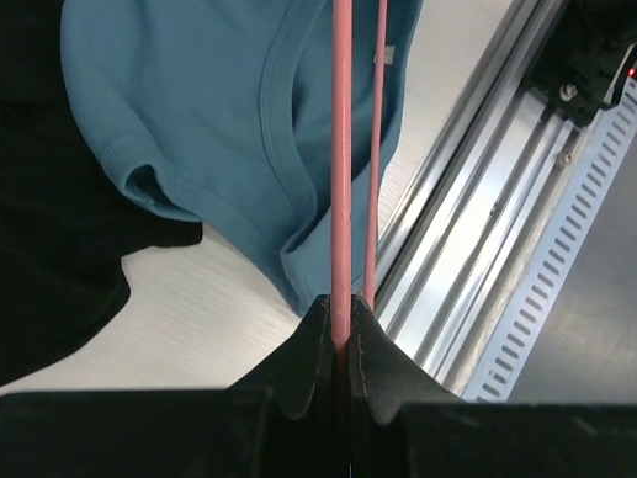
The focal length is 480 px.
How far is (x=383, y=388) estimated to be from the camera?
0.255 feet

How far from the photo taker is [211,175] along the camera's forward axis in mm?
292

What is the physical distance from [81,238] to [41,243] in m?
0.020

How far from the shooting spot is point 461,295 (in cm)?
36.3

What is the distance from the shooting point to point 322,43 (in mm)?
309

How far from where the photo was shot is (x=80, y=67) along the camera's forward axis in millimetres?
251

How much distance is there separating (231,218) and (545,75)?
0.899 feet

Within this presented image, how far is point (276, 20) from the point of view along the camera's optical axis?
0.299 m

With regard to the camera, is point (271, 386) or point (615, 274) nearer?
point (271, 386)

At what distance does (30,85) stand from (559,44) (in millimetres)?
376

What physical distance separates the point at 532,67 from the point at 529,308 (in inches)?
7.61

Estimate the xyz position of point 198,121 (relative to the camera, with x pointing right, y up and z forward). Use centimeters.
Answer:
(-6.9, 6.8, 28.0)

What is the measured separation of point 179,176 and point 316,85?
0.102 meters

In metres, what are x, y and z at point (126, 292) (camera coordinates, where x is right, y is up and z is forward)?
(-0.116, -0.032, 0.293)

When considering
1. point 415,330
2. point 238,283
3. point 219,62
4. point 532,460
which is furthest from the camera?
point 415,330

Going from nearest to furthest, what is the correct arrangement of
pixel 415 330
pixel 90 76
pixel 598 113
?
pixel 90 76
pixel 415 330
pixel 598 113

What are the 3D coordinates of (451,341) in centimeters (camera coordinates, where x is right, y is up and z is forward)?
(10.1, -7.8, 35.9)

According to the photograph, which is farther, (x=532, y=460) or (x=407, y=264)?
(x=407, y=264)

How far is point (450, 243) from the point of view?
14.26 inches

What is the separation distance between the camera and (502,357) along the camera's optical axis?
37.0 centimetres

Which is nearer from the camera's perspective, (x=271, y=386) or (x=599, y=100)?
(x=271, y=386)

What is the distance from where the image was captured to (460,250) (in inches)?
14.34

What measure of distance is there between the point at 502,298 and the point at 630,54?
25.0cm
